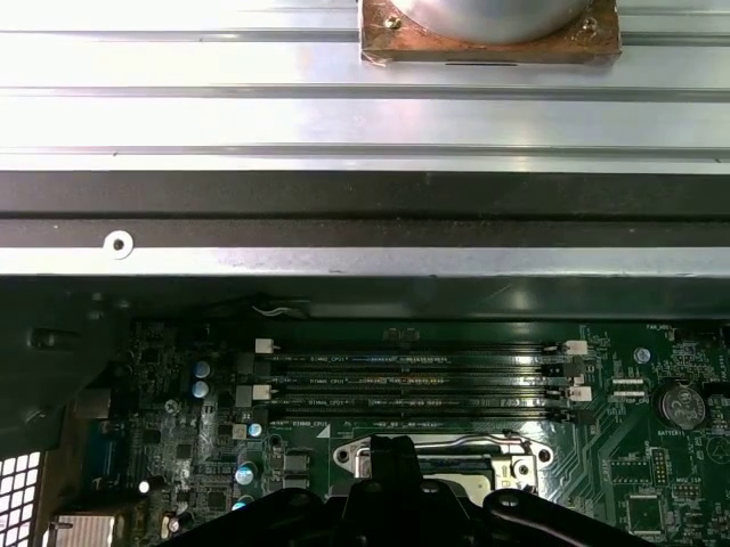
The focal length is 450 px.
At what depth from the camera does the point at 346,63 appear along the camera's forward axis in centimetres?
27.5

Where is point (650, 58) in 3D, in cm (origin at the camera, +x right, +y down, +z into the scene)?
(17.5, -13.6, 27.4)

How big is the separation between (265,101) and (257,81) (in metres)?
0.015

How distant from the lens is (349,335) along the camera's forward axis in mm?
221

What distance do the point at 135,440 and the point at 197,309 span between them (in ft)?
0.237

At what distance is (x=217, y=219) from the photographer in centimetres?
7.8

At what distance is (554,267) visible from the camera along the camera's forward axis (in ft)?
0.253

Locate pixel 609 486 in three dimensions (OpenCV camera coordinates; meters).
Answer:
(0.114, 0.097, 0.208)

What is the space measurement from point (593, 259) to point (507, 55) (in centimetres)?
23.7

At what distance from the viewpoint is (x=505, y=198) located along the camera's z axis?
0.077 meters

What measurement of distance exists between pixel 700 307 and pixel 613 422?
0.218ft

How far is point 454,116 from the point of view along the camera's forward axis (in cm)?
26.9

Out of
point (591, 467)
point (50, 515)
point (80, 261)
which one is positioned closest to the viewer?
point (80, 261)

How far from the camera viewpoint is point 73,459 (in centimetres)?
19.1

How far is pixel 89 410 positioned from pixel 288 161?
162 millimetres

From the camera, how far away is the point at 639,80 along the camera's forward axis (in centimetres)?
27.2

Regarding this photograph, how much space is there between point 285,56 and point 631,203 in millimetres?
254

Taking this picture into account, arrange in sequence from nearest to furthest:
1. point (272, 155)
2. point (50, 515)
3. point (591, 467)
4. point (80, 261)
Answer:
point (80, 261) < point (50, 515) < point (591, 467) < point (272, 155)

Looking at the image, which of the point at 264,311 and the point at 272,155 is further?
the point at 272,155

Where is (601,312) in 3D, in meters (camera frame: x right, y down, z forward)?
(0.107, 0.015, 0.203)

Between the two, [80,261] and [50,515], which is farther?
[50,515]

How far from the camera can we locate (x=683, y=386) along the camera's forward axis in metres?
0.212

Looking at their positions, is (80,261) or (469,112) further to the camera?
(469,112)
